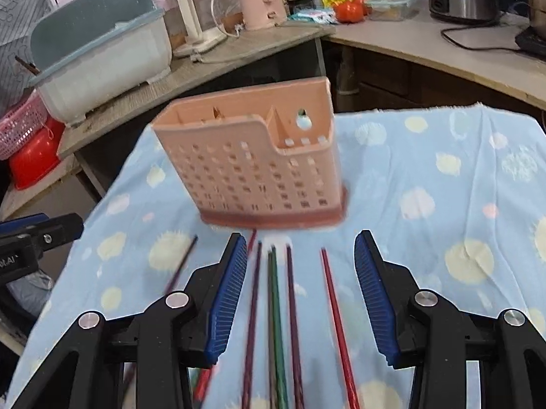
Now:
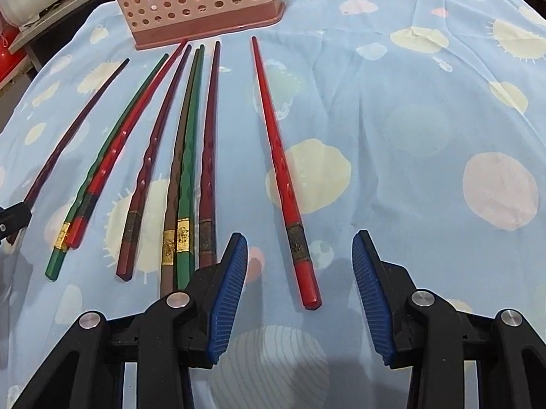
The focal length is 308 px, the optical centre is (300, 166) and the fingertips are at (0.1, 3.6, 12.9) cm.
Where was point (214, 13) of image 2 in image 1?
[281, 212]
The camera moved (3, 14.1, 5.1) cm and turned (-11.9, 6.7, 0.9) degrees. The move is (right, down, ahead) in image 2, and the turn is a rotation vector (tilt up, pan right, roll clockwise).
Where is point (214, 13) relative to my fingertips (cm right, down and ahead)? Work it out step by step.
Match in image 1: (281, 212)
Lens distortion: too large to triangulate
Depth ≈ 28.3 cm
Right of the camera ≈ -9.0 cm
Down from the camera ≈ -15.9 cm
From the fingertips = (right, down, depth) − fingertips = (-9.0, -15.9, 28.3) − (0.1, 3.6, 12.9) = (-9.1, -19.5, 15.4) cm
If I closed now, would that point be between the fingertips? no
